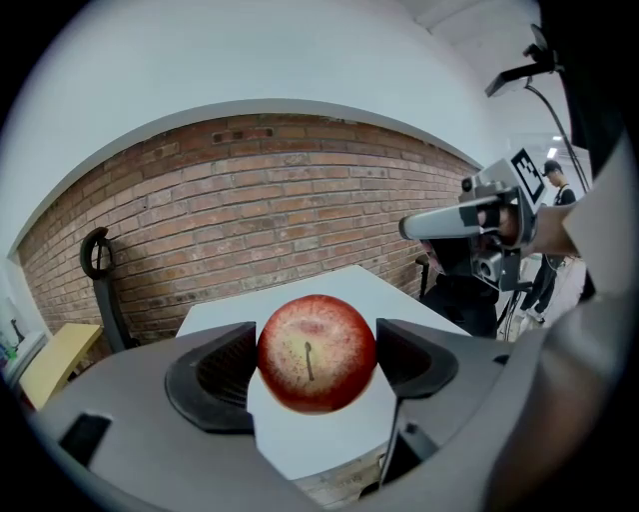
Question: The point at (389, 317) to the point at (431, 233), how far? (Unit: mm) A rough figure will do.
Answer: Roughly 339 mm.

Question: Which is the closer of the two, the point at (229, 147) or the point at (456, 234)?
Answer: The point at (456, 234), it seems.

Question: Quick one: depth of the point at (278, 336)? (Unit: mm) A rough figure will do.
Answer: The point at (278, 336) sits about 70 mm away.

